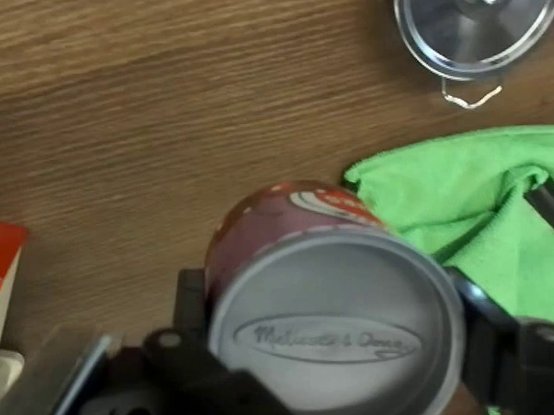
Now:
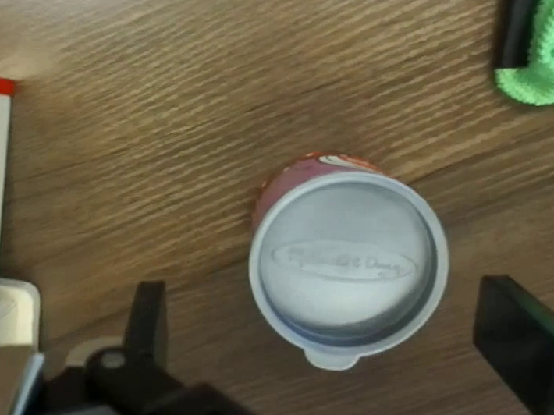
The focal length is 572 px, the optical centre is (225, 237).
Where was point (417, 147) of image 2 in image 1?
hidden
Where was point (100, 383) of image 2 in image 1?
on the gripper
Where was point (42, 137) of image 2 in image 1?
[39, 262]
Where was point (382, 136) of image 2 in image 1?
hidden
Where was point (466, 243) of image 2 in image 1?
hidden
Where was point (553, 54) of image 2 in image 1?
hidden
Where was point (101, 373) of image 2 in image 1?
on the gripper
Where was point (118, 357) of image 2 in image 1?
on the gripper
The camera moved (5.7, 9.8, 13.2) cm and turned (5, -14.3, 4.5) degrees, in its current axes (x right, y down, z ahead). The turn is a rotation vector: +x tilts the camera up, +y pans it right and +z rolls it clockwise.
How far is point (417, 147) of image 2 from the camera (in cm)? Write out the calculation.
Match in image 1: hidden, so can't triangulate
Depth by eye ~ 23.9 cm
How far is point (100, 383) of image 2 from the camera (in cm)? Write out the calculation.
Match in image 1: it moves with the camera, so can't triangulate
Depth by eye ~ 10.6 cm
